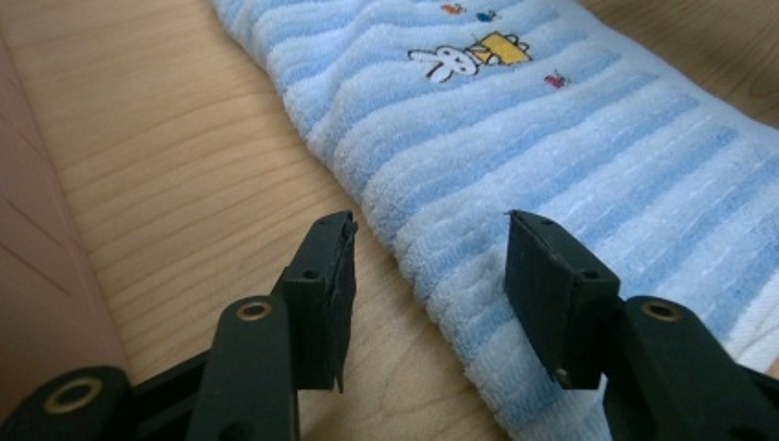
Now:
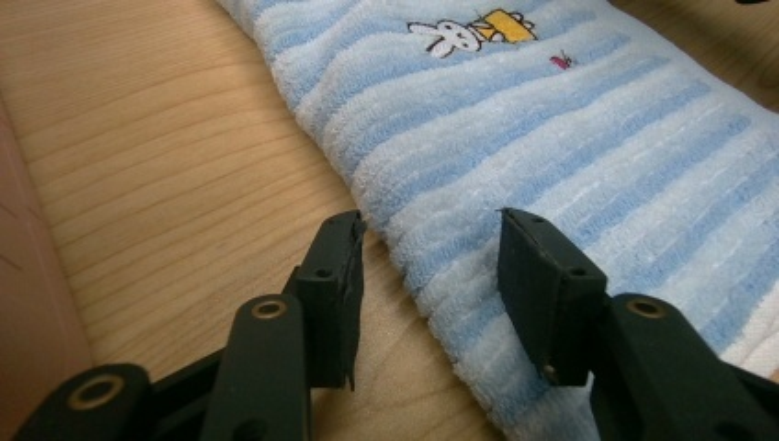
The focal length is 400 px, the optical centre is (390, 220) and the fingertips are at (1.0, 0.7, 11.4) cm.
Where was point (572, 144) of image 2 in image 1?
[566, 161]
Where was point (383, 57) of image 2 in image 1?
[385, 84]
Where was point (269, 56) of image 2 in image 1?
[281, 87]
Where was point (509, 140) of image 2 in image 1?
[507, 159]
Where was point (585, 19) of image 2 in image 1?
[577, 39]
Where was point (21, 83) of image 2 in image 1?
[56, 121]
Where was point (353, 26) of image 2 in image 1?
[357, 57]
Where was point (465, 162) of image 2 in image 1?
[467, 175]
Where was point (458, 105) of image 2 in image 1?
[457, 126]
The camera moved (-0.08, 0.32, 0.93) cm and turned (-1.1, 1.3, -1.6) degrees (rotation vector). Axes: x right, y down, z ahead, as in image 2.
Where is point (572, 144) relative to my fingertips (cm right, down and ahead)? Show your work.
In image 1: (566, 161)
Lens distortion: small
Without the rotation = (566, 161) rotated by (1.1, -1.3, 1.6) degrees = (557, 159)
Disparity in x = 557 - 572 = -15 px
Pixels from centre = 557 - 390 = 167 px
Depth = (focal length * move right - pixels from centre * move ahead) / disparity = (400 * (-0.08) - 167 * 0.93) / (-15) = (-32 - 155.31) / (-15) = -187.31 / (-15) = 12.5 cm
Right of the camera = (x - centre x) * depth / focal length = (572 - 390) * 12.5 / 400 = 5.7 cm
Down from the camera = (y - centre y) * depth / focal length = (144 - 220) * 12.5 / 400 = -2.4 cm
From the fingertips = (right, down, depth) - fingertips = (5.7, -2.4, 12.5) - (1.0, 0.7, 11.4) = (4.7, -3.1, 1.1) cm
Between the fingers? no
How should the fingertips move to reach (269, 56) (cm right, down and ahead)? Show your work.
In image 1: (281, 87)
Lens distortion: small
Without the rotation = (281, 87) rotated by (1.1, -1.3, 1.6) degrees = (274, 74)
Disparity in y = 74 - 56 = 18 px
Pixels from centre = 74 - 220 = -146 px
Depth = (focal length * move down - pixels from centre * move ahead) / disparity = (400 * 0.32 - (-146) * 0.93) / 18 = (128 - (-135.78)) / 18 = 263.78 / 18 = 14.7 cm
Right of the camera = (x - centre x) * depth / focal length = (269 - 390) * 14.7 / 400 = -4.4 cm
Down from the camera = (y - centre y) * depth / focal length = (56 - 220) * 14.7 / 400 = -6.0 cm
From the fingertips = (right, down, depth) - fingertips = (-4.4, -6.0, 14.7) - (1.0, 0.7, 11.4) = (-5.4, -6.7, 3.3) cm
Between the fingers? no
